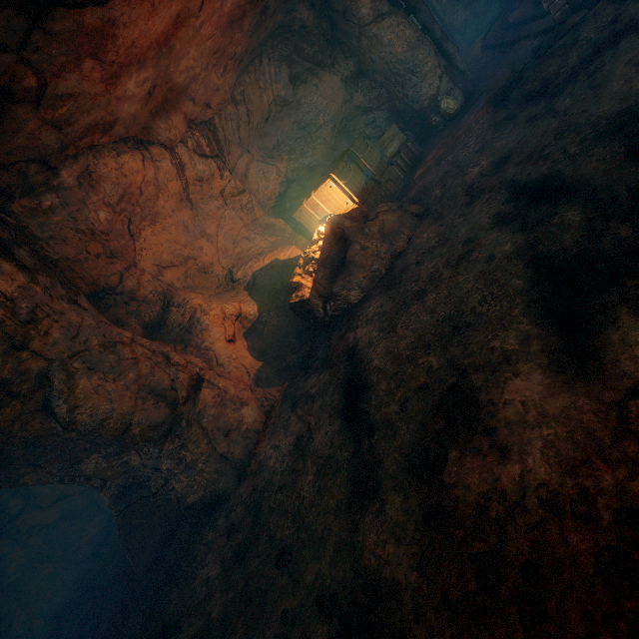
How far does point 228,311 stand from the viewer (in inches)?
284

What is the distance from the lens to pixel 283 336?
25.9ft

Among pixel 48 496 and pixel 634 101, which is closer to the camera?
pixel 634 101

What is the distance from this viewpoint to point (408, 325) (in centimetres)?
428

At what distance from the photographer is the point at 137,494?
638cm

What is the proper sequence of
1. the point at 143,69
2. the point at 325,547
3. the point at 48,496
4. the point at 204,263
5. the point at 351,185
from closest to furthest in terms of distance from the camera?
1. the point at 325,547
2. the point at 143,69
3. the point at 351,185
4. the point at 204,263
5. the point at 48,496

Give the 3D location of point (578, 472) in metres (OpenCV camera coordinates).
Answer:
(1.61, 0.95, 1.98)

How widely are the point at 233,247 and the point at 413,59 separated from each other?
7402mm

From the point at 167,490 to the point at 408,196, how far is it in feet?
27.6

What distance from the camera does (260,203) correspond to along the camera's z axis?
33.7 ft

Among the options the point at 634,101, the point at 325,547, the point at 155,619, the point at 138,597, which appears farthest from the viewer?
the point at 138,597

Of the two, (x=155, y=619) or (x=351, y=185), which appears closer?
(x=155, y=619)

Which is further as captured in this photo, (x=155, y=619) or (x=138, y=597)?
(x=138, y=597)

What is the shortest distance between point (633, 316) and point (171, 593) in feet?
20.0

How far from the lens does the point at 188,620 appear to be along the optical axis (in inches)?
147

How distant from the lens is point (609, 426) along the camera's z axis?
2.03 m

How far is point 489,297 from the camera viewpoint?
11.3 ft

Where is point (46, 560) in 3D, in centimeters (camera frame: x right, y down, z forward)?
(-767, 677, 898)

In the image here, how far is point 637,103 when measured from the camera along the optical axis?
3.70 metres

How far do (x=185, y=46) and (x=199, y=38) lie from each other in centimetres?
34

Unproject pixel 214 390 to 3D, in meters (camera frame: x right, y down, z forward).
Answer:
(-1.85, 1.26, 5.62)

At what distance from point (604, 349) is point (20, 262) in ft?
20.7

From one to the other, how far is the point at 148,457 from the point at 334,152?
32.8 ft
